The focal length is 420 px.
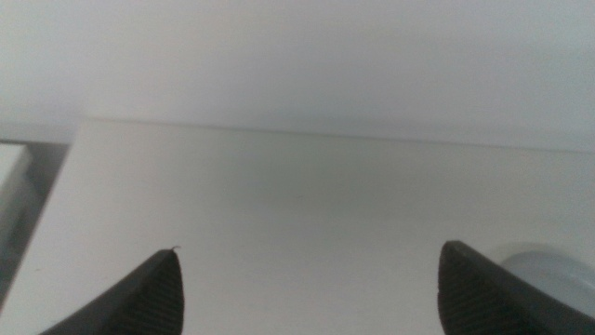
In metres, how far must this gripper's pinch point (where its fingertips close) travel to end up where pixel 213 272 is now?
0.362

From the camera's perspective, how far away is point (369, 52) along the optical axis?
1.688ft

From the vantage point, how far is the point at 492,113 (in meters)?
0.599

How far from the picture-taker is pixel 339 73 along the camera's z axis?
536mm

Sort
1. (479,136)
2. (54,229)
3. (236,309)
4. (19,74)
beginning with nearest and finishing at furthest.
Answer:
(236,309) → (54,229) → (19,74) → (479,136)

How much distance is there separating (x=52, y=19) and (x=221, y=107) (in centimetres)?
21.4

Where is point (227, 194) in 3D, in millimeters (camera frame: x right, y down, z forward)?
(-89, 34, 537)

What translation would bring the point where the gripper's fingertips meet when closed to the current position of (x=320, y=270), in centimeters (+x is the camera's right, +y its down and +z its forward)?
(2.2, 8.5, 35.7)

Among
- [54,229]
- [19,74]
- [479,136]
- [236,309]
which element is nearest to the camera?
[236,309]

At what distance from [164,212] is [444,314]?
0.438 metres

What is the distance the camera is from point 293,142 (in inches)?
24.14

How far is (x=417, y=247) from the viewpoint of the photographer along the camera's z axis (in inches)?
20.26

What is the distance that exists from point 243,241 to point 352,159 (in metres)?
0.208

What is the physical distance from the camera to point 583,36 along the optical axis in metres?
0.512

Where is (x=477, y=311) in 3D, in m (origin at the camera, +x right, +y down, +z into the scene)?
(0.041, 0.033, 0.097)

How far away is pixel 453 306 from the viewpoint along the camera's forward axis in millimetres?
110

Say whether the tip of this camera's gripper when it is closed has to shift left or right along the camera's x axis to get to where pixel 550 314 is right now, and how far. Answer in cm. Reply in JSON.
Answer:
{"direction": "right", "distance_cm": 4.3}

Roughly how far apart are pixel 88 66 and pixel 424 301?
477mm

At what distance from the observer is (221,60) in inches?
20.26

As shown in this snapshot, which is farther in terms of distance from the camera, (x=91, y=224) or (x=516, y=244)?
(x=516, y=244)

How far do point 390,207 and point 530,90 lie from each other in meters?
0.249

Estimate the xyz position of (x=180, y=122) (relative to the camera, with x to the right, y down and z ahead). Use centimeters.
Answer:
(-16.2, -6.3, 58.9)

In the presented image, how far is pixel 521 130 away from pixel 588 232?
0.543ft

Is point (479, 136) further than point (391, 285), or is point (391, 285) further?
point (479, 136)

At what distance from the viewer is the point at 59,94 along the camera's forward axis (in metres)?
0.539

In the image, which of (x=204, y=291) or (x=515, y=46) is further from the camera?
(x=515, y=46)

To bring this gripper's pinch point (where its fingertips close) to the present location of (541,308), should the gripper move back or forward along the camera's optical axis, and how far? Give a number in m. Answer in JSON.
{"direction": "back", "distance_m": 0.038}
